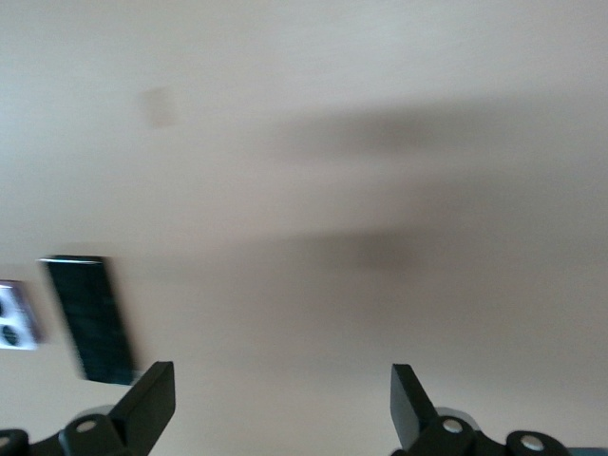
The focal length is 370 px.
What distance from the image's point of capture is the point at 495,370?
1.061 ft

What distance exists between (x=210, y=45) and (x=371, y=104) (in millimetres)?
126

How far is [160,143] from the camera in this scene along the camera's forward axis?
30.8cm

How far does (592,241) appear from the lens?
0.265 metres

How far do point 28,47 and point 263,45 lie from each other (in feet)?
0.660

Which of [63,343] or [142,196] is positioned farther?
[63,343]

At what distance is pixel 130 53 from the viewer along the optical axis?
0.931ft

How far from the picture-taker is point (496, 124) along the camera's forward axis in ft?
0.818

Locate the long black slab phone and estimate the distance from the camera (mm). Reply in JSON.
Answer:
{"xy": [91, 319], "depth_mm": 398}

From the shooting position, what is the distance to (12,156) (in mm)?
346

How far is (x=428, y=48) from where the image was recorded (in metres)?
0.240

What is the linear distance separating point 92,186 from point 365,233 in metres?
0.254

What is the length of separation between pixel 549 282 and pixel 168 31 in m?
0.347

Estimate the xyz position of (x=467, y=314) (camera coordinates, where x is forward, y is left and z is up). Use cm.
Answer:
(30.8, -13.5, -7.0)

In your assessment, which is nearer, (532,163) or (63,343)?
(532,163)

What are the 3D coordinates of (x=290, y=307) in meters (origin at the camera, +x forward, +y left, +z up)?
(0.345, 0.016, -0.070)

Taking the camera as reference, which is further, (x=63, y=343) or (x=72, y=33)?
(x=63, y=343)

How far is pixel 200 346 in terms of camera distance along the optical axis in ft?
1.275
